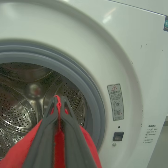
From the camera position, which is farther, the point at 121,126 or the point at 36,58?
the point at 121,126

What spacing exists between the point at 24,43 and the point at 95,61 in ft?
0.367

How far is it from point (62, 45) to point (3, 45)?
85 mm

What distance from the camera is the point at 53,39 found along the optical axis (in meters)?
0.157

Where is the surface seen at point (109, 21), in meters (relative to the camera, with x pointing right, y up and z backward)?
(0.035, 0.087, -0.165)

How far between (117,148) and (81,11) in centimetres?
25.8

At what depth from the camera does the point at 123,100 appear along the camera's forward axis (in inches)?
8.81

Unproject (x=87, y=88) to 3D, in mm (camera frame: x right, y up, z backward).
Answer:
(5, -8, -192)

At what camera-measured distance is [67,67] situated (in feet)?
0.567

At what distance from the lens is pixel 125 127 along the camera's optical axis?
241 millimetres

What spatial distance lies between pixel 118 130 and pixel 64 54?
178 millimetres

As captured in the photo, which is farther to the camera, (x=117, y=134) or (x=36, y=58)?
(x=117, y=134)

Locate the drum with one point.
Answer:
(2,104)

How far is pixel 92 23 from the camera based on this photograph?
0.163 m

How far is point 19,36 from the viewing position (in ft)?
0.466

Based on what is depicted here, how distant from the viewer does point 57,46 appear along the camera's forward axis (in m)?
0.161

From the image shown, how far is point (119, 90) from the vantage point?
0.215 metres
